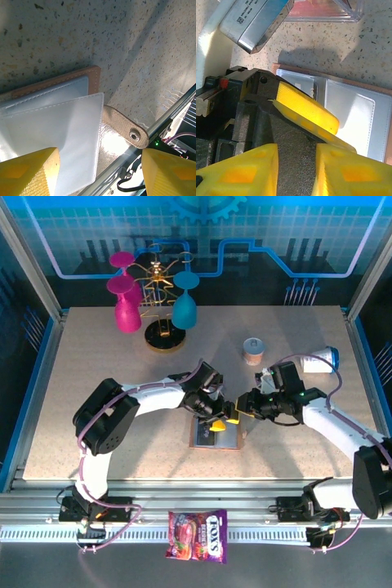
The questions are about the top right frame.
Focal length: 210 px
- the wallet at pixel [361, 109] distance from viewpoint (millimetres): 173
- the wallet at pixel [361, 109] L/R: right
